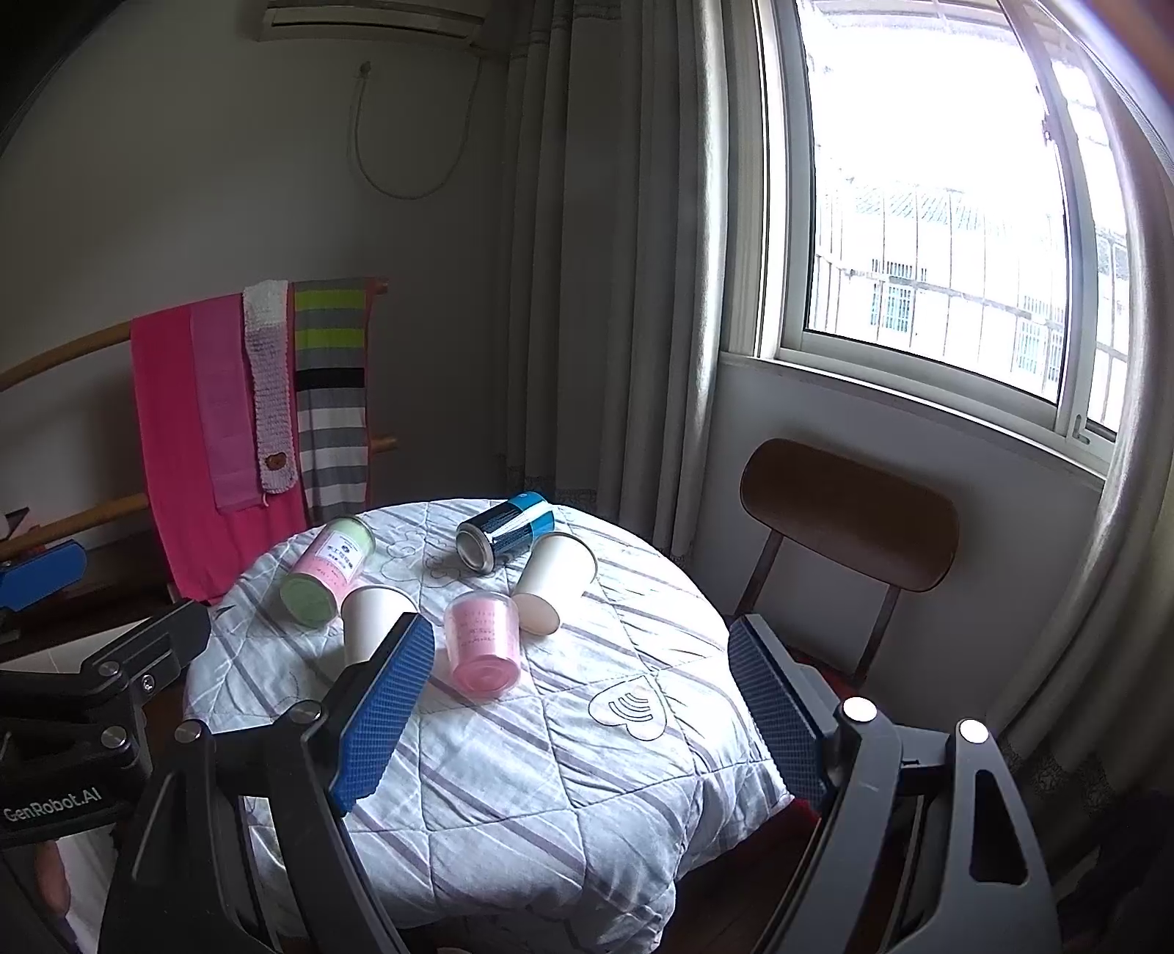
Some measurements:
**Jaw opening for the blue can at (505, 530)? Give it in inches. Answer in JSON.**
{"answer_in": 2.3}

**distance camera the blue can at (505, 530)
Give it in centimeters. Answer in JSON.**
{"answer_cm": 49.7}

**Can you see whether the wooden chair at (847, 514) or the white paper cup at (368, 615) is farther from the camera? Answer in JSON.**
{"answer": "wooden chair"}

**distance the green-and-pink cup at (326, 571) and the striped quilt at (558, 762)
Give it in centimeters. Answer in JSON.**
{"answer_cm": 27.5}

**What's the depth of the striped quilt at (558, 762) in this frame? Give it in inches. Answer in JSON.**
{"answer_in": 10.9}

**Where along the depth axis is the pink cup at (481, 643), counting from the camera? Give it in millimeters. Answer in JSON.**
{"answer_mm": 319}

